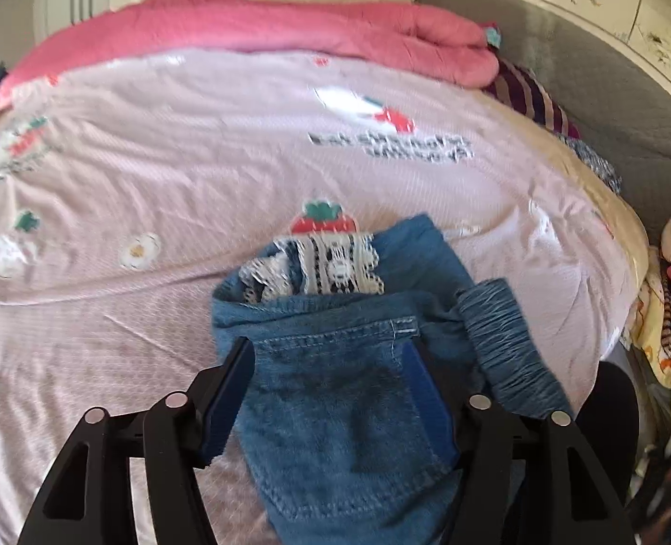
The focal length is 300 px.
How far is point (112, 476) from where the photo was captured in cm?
4.4

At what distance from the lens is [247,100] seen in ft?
1.134

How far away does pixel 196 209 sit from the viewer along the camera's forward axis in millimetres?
224

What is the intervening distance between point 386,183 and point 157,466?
0.302 meters

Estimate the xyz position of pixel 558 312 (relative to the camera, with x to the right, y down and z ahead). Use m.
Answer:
(0.234, 0.041, 0.243)

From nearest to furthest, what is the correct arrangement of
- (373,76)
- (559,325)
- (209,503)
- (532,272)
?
(209,503)
(559,325)
(532,272)
(373,76)

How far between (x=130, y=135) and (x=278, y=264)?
27.6cm

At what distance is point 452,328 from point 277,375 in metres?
0.097

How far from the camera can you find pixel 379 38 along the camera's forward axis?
57.2cm

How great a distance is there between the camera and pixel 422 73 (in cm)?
66.1

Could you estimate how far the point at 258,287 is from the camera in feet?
0.540

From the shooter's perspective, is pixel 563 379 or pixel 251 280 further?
pixel 563 379

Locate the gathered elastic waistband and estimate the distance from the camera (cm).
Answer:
(505,345), 13.0 cm

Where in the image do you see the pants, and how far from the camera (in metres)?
(342,398), 0.135 metres

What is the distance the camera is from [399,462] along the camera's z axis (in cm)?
11.6

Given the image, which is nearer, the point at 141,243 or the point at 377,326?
the point at 377,326

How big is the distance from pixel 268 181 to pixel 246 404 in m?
0.197

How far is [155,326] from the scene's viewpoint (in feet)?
0.522

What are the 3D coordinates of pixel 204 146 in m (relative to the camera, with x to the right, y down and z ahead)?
(-0.137, -0.133, 0.270)

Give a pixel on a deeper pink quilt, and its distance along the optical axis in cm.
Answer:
(250, 28), 45.0 cm
